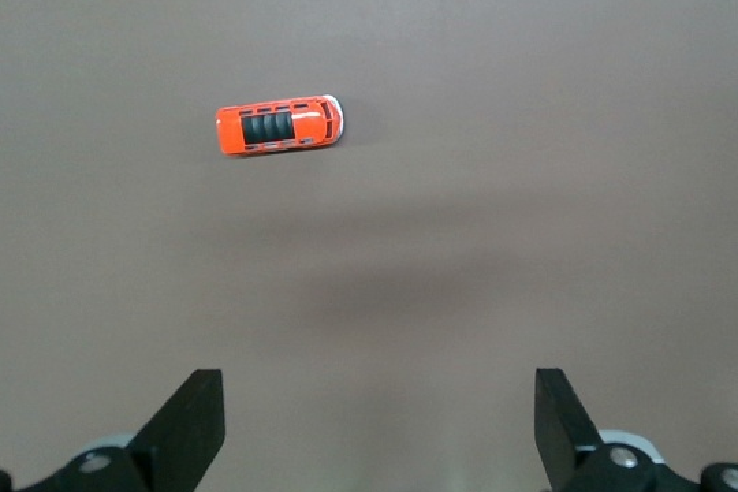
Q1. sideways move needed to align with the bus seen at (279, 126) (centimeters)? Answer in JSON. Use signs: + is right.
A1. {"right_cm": -12.3}

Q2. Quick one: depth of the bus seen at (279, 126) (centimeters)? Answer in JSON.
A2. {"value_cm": 52.1}

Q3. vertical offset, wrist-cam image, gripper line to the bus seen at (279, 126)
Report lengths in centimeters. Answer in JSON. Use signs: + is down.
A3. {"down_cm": -8.1}

